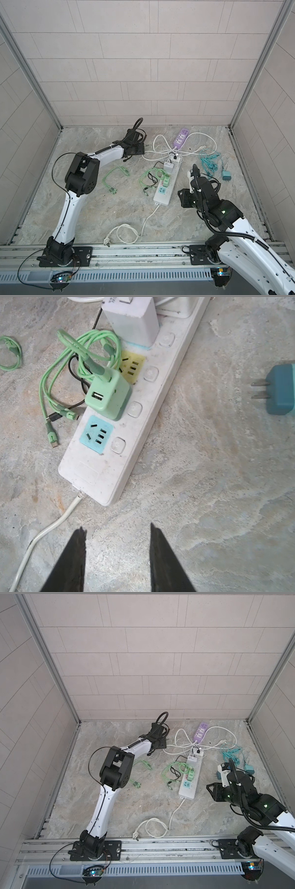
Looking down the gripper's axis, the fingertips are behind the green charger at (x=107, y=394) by 12.5 cm.
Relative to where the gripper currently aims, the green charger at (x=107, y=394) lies 0.7 cm left and 2.2 cm up.
